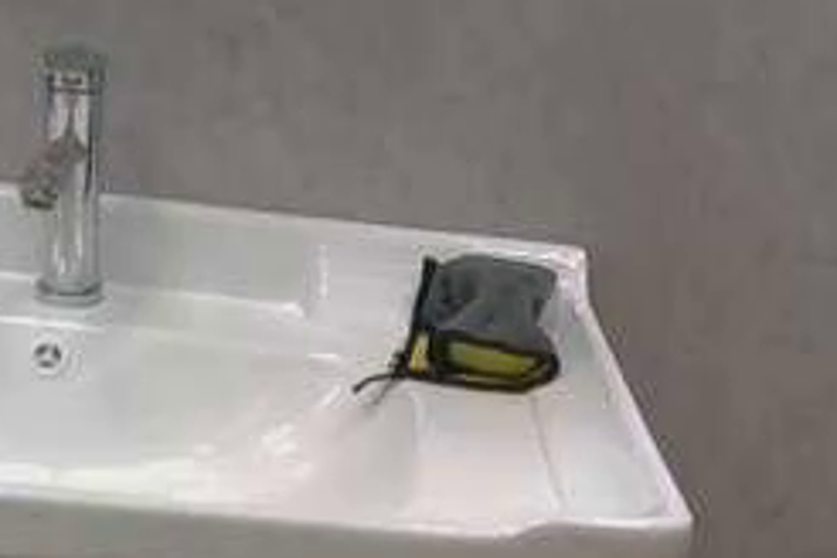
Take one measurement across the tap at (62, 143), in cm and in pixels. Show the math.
True size ≈ 19.8 cm
Opposite edges: (60, 304), (64, 45)
Size in pixels = √((64 - 60)² + (304 - 45)²) = 259 px
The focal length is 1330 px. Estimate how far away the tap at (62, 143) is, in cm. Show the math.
Distance = focal length · true size / size in pixels = 1330 · 19.8 / 259 = 101.7 cm
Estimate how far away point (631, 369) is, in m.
1.152
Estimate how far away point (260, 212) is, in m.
1.075
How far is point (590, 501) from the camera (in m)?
0.746
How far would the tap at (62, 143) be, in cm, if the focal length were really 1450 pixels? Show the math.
Distance = focal length · true size / size in pixels = 1450 · 19.8 / 259 = 110.8 cm
